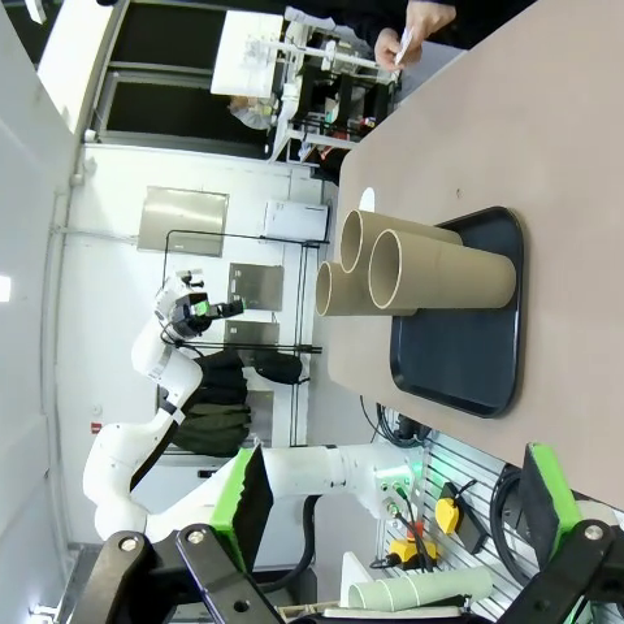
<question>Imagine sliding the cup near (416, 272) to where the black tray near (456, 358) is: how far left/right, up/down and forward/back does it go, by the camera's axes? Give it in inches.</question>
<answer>2.7 to the right, 3.9 down, 7.0 forward</answer>
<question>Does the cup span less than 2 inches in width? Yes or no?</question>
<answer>No.</answer>
